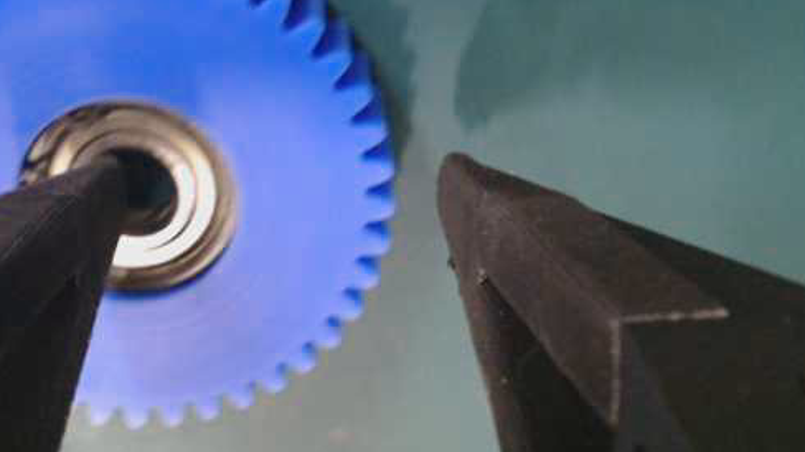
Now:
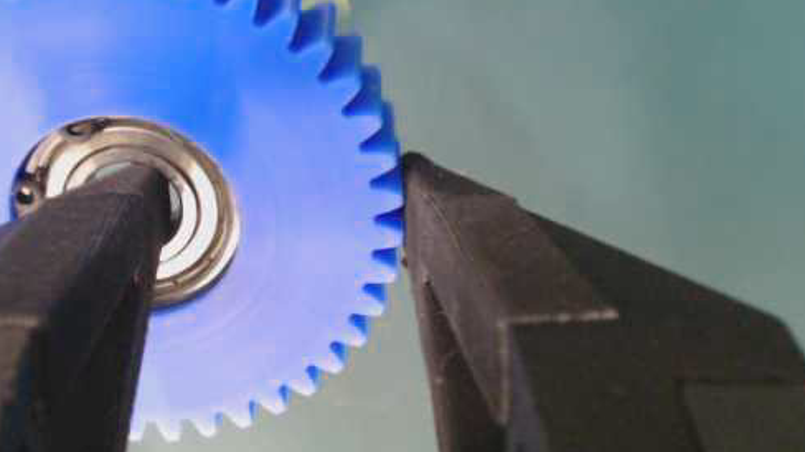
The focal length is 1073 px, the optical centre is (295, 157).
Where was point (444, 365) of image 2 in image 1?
on the gripper
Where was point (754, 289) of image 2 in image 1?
out of view
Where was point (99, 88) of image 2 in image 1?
moved
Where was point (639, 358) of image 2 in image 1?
on the gripper
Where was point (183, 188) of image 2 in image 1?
moved
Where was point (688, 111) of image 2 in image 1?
out of view
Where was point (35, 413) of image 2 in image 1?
on the gripper
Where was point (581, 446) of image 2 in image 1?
on the gripper
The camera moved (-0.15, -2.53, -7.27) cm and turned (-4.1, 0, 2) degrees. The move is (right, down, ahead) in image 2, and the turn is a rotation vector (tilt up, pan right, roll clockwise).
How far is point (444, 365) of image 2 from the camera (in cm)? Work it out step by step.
In image 1: it moves with the camera, so can't triangulate
Estimated depth ≈ 12.9 cm
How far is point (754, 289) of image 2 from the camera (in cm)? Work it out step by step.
In image 1: out of view, so can't triangulate
Estimated depth ≈ 27.3 cm
